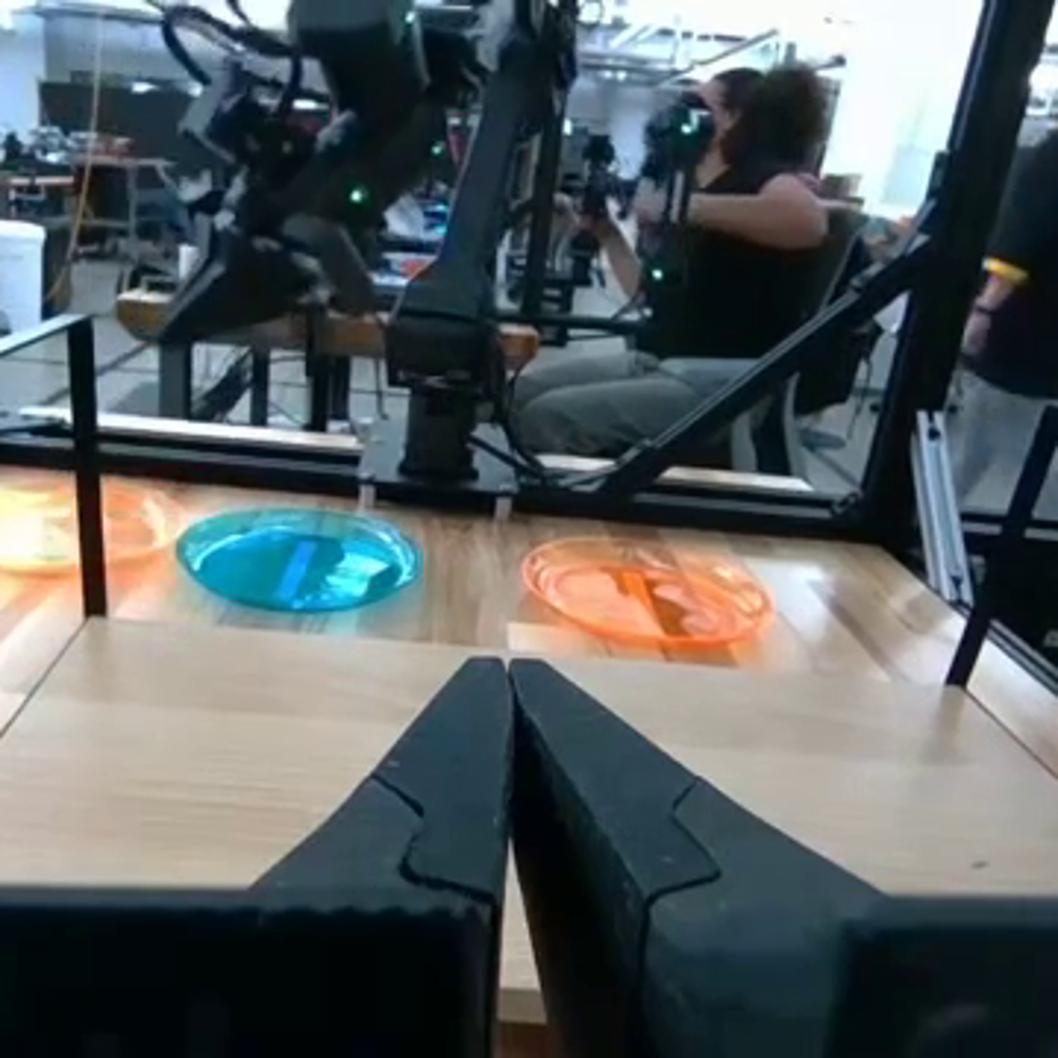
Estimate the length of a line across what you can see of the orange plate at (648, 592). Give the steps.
True size ≈ 16.6 cm
Opposite edges: (525, 577), (772, 612)
Size in pixels = √((772 - 525)² + (612 - 577)²) = 249 px
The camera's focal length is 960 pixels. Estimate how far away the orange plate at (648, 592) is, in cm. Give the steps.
Depth = focal length · true size / size in pixels = 960 · 16.6 / 249 = 64.0 cm
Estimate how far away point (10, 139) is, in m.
4.351
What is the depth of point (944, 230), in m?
0.700
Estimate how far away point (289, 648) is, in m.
0.430
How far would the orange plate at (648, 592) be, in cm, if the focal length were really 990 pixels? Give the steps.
Depth = focal length · true size / size in pixels = 990 · 16.6 / 249 = 66.0 cm
